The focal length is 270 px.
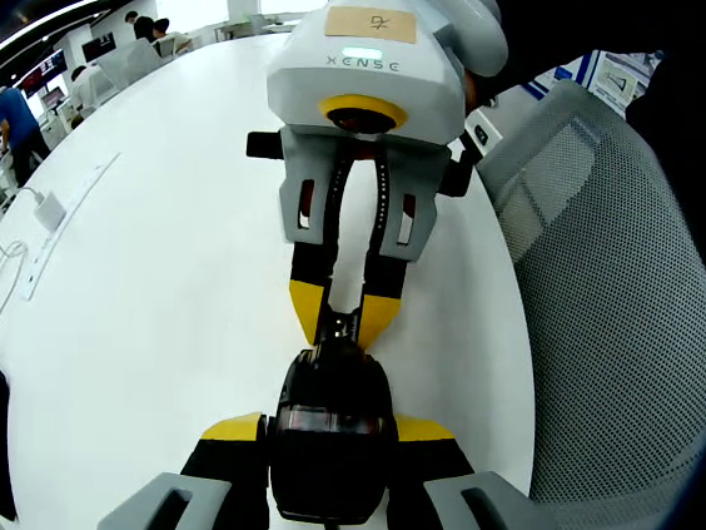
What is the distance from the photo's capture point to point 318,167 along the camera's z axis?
0.448 ft

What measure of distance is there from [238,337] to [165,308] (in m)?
0.073

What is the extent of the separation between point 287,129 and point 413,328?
0.156 m

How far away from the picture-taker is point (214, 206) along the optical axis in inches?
9.48

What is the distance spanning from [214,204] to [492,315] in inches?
11.03

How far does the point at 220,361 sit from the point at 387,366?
0.116 metres

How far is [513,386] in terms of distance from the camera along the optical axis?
0.166 m

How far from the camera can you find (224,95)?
42.6 cm

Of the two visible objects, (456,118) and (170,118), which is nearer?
(456,118)

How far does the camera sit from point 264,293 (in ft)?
0.631

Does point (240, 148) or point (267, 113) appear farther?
point (267, 113)

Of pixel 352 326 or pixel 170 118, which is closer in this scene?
pixel 352 326

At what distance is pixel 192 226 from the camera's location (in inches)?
8.84

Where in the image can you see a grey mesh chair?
(616, 321)

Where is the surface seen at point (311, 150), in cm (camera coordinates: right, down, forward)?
(-2.2, -6.2, 13.4)

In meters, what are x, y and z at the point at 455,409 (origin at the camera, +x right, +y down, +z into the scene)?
(0.072, 0.098, 0.156)

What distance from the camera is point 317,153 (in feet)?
0.441

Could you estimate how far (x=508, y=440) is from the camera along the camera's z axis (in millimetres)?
143
